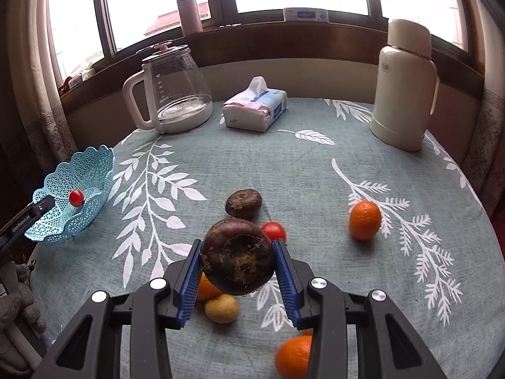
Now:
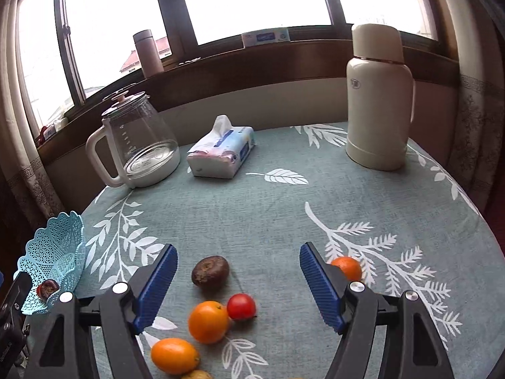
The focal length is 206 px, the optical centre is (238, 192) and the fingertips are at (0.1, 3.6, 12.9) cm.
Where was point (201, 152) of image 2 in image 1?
[238, 104]
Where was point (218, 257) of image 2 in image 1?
[252, 190]
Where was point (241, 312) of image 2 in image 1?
[273, 237]
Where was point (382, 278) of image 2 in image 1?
[397, 231]
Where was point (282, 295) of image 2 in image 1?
[309, 231]
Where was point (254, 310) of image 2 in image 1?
[284, 239]
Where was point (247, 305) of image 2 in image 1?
[279, 233]
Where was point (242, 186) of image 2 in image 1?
[274, 138]
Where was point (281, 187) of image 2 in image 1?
[310, 144]
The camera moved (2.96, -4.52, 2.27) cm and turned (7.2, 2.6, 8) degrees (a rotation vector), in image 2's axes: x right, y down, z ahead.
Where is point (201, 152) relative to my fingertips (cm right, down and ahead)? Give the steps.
In image 1: (238, 104)
Lens distortion: small
Without the rotation = (238, 104) rotated by (-7.2, -2.6, -8) degrees = (219, 134)
Shift in x = 219 - 201 = 18 px
Pixels from centre = 219 - 238 = -19 px
Depth = (focal length * move right - pixels from centre * move ahead) / shift = (206 * 2.96 - (-19) * 2.27) / 18 = (609.76 - (-43.13)) / 18 = 652.89 / 18 = 36.3 cm
Right of the camera = (x - centre x) * depth / focal length = (201 - 238) * 36.3 / 206 = -6.5 cm
Down from the camera = (y - centre y) * depth / focal length = (152 - 192) * 36.3 / 206 = -7.0 cm
Offset = (right, down, depth) - fingertips = (-6.5, -7.0, 36.3) - (0.1, 3.6, 12.9) = (-6.6, -10.6, 23.4) cm
Between the fingers? no
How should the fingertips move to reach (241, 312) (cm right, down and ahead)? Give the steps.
In image 1: (273, 237)
Lens distortion: too large to triangulate
Depth ~ 16.1 cm
Right of the camera ~ 0.2 cm
Down from the camera ~ 10.7 cm
Offset = (right, down, depth) - fingertips = (0.2, 10.7, 16.1) - (0.1, 3.6, 12.9) = (0.1, 7.1, 3.2) cm
Between the fingers? no
